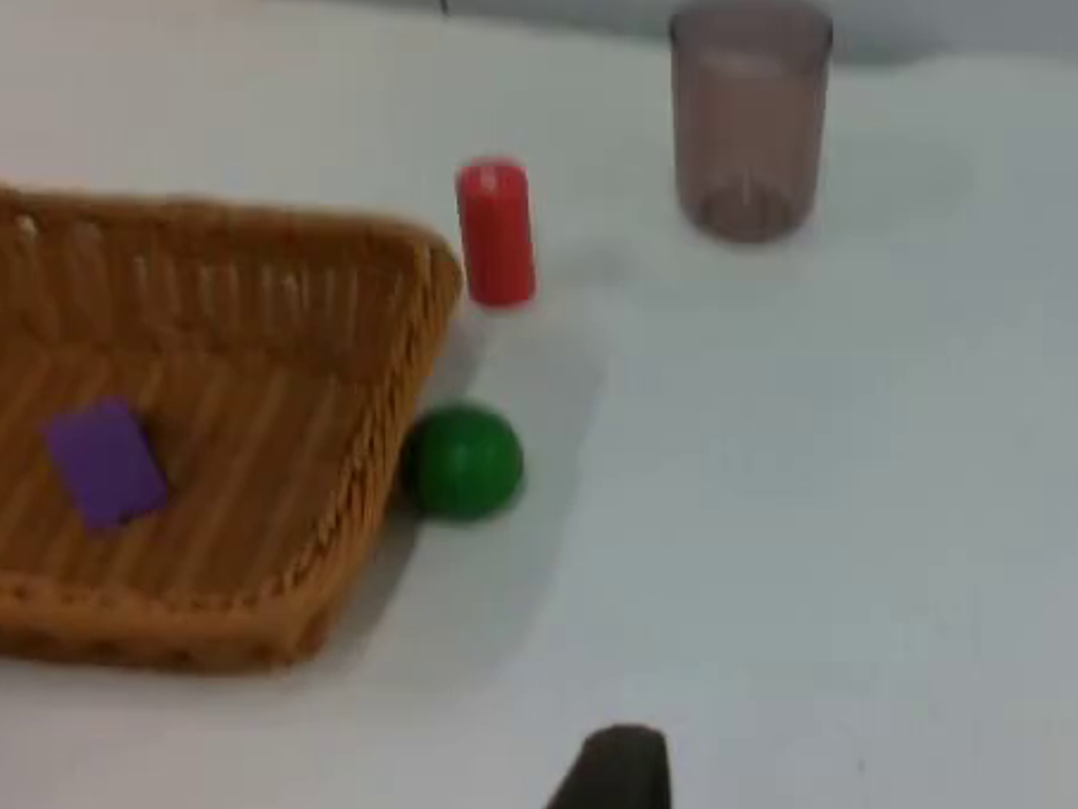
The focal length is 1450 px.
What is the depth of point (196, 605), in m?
0.444
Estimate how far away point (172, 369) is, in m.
0.581
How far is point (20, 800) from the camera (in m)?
0.447
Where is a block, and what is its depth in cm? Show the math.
Position in the image: (101, 465)
Endpoints: (84, 407), (129, 519)
Size in the image = sqrt((129 - 84)**2 + (519 - 407)**2) = 121 px
Actual size ~ 4.3 cm
Distance = focal length * actual size / size in the image = 1450 * 4.3 / 121 = 51.5 cm
